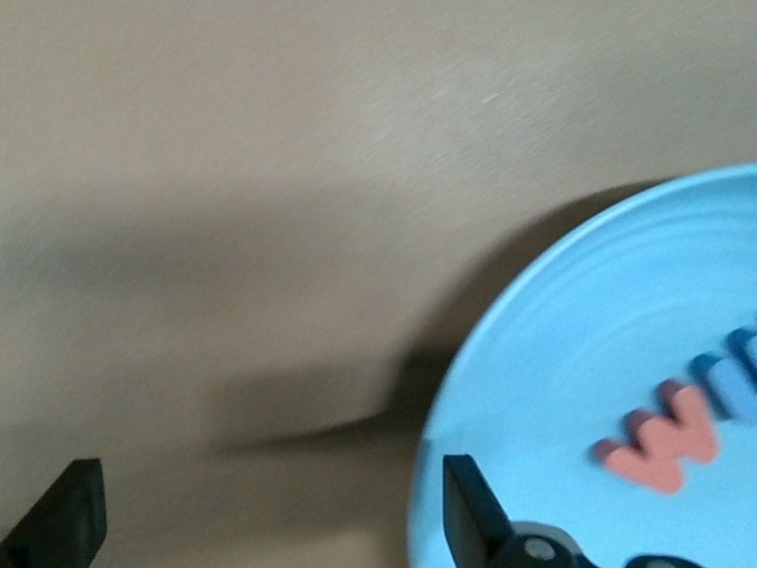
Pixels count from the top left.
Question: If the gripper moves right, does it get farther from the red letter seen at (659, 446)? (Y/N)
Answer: N

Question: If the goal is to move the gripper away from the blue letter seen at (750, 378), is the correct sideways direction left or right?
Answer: left

